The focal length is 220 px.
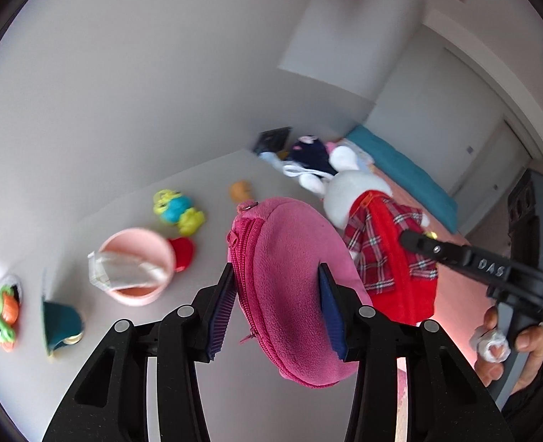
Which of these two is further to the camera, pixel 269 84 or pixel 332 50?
pixel 332 50

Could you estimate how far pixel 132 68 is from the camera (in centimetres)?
17.8

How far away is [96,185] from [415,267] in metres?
0.397

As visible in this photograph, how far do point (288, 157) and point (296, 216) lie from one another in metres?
0.596

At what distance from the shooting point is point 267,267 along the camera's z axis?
10.5 cm

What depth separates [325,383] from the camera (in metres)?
0.098

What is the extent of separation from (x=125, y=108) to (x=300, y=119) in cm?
61.9

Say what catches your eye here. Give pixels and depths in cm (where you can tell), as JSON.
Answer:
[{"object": "teal cup", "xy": [61, 325]}, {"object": "blue-and-yellow toy", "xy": [177, 211], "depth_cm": 29.3}, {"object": "pink bowl", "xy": [142, 241], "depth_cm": 22.6}, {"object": "grey table", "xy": [110, 312], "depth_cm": 18.7}, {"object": "pink zip pouch", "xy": [295, 289], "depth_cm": 10.7}]

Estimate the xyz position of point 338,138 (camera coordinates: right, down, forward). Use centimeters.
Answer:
(50.5, -62.8, 154.7)

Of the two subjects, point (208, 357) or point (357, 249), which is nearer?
point (208, 357)

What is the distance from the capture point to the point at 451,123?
1918 mm

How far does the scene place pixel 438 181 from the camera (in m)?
2.422

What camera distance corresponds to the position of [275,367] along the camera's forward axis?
21.9 cm

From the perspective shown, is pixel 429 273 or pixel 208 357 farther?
pixel 429 273

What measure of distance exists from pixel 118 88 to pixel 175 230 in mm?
215

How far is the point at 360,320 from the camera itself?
2.81 inches

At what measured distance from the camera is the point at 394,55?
4.820 ft

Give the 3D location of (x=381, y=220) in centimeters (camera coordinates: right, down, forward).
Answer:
(11.0, -0.1, 20.2)
